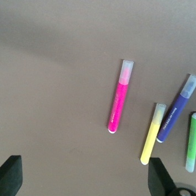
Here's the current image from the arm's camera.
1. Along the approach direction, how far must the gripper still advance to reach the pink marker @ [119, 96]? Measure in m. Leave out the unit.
0.176
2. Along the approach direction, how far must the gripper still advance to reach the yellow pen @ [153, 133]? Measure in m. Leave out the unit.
0.204
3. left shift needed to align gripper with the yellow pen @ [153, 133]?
no
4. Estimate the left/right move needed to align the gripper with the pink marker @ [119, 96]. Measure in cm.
right by 4.3
